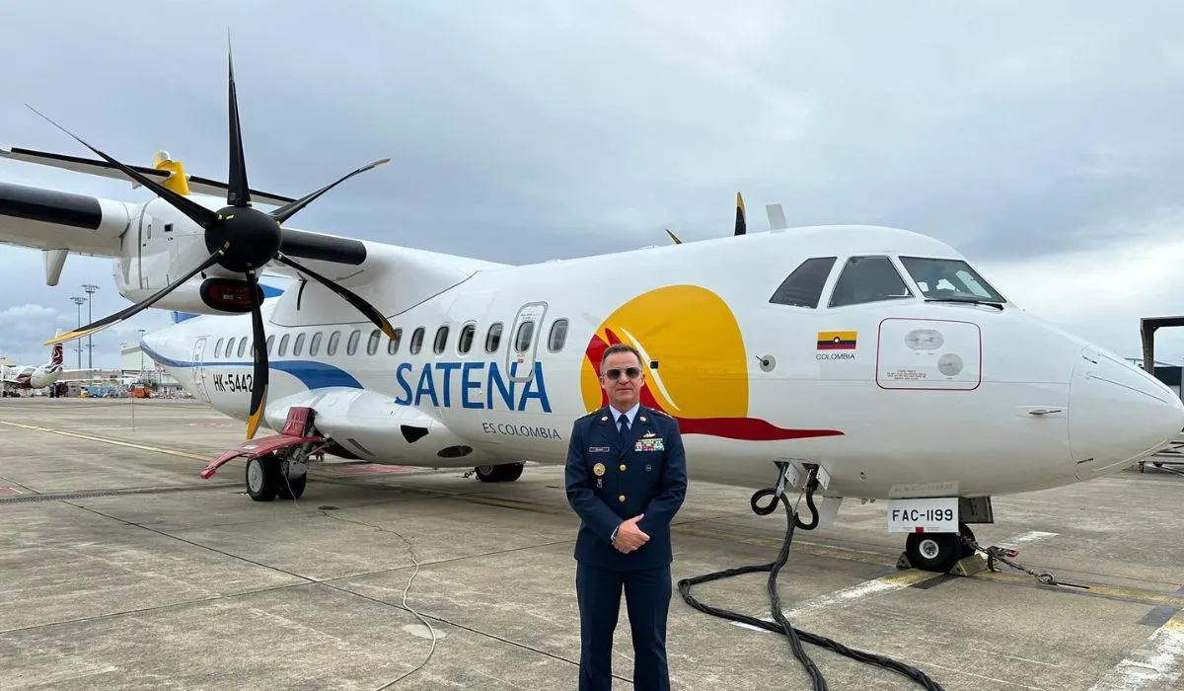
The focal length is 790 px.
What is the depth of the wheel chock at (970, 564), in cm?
692.2
